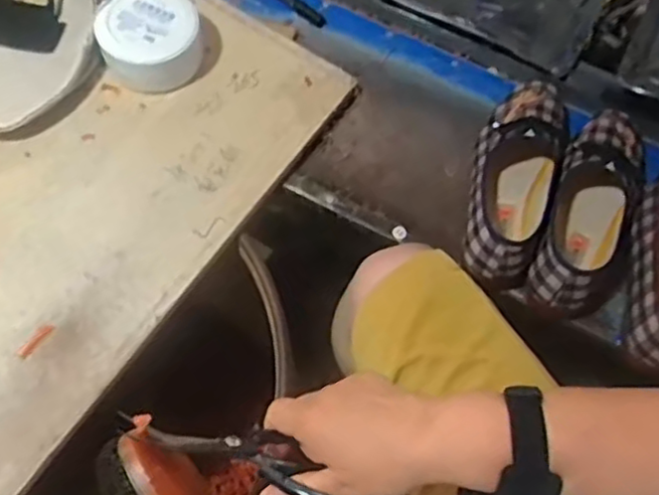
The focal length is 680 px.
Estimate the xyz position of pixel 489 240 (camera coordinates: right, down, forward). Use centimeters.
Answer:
(14.7, -0.7, 62.1)

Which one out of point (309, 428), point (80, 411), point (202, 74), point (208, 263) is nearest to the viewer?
point (309, 428)

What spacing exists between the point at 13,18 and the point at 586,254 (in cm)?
65.2

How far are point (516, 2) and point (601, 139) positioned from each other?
0.24 metres

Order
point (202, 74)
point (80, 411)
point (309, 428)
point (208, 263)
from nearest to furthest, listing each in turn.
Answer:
point (309, 428)
point (80, 411)
point (208, 263)
point (202, 74)

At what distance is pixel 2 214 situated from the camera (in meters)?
0.66

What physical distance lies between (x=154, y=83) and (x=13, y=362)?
318mm

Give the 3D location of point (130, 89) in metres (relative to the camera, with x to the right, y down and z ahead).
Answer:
(-0.211, -0.167, 0.732)

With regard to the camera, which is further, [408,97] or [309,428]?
[408,97]

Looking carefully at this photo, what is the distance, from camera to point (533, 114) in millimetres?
700

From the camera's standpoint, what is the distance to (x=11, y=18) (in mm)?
740

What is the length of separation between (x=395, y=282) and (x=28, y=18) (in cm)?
49.7

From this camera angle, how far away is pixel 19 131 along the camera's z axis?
0.70 metres

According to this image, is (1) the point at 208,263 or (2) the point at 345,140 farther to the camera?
(2) the point at 345,140

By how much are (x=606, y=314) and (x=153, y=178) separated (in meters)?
0.48

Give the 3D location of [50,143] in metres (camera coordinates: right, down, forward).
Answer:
(-0.284, -0.105, 0.700)

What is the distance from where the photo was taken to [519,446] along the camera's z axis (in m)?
0.41

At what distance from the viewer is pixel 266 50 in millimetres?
776

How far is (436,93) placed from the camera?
0.79 meters

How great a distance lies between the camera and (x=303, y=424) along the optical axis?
446 mm

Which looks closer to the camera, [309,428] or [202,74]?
[309,428]

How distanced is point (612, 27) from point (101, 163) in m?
1.46

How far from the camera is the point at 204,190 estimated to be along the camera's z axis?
68.7 cm
